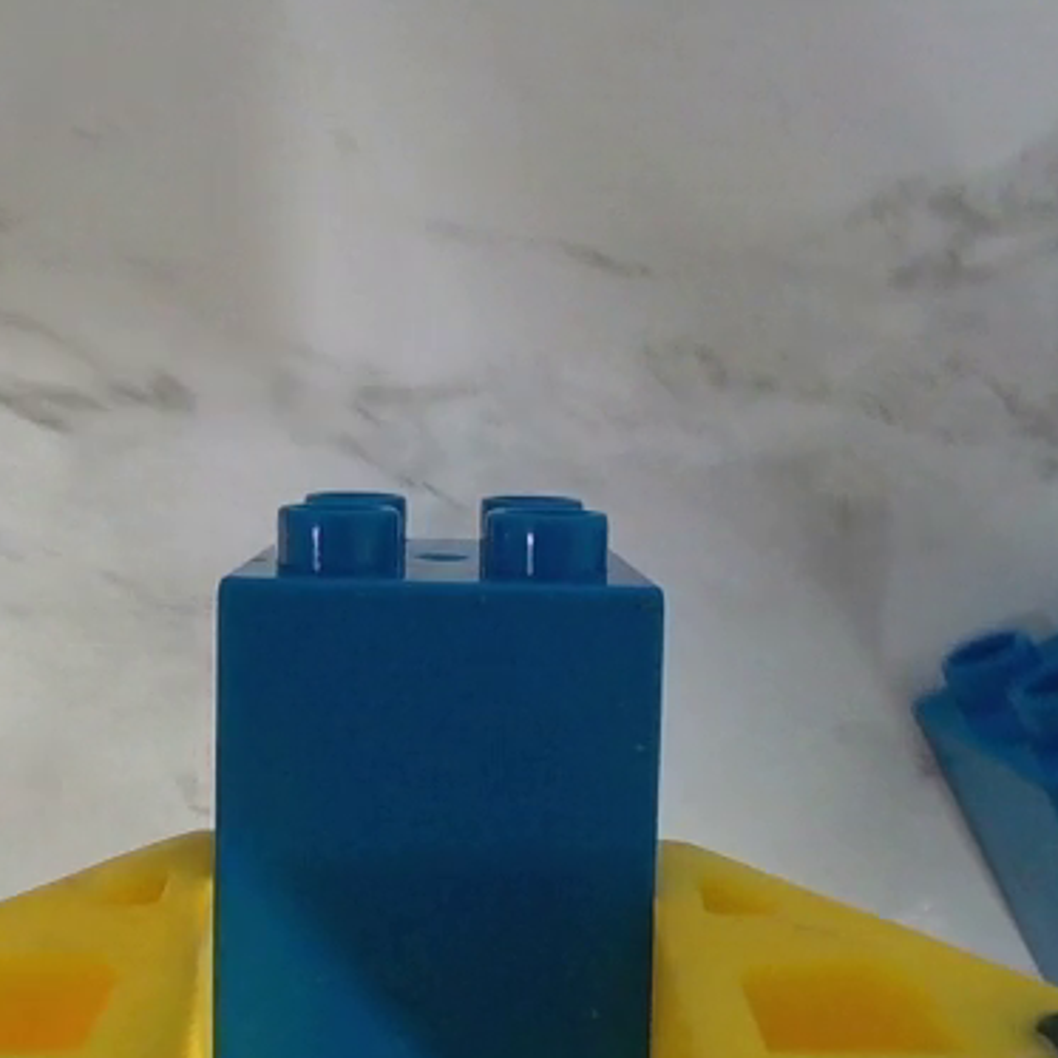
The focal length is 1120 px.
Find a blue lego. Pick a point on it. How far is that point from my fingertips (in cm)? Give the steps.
Where the fingertips would meet: pixel (432, 905), depth ≈ 9.3 cm
Blue lego: pixel (441, 704), depth ≈ 7.8 cm
Ahead = object depth - fingertip depth = 7.8 - 9.3 = -1.5 cm
Right of the fingertips ≈ 0.1 cm
Down from the fingertips ≈ -2.0 cm
Total distance = sqrt(ahead^2 + right^2 + down^2) = sqrt((-1.5)^2 + 0.1^2 + (-2.0)^2) = 2.5 cm
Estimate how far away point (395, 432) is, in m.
0.13
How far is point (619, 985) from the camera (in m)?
0.08
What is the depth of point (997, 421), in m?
0.12
